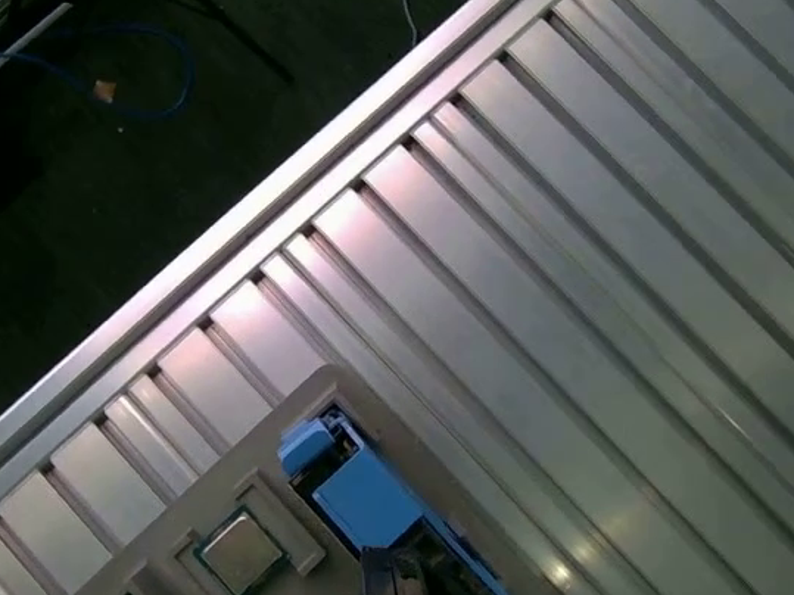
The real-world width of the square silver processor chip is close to 3.3 cm.
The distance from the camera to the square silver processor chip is 29.9 cm.
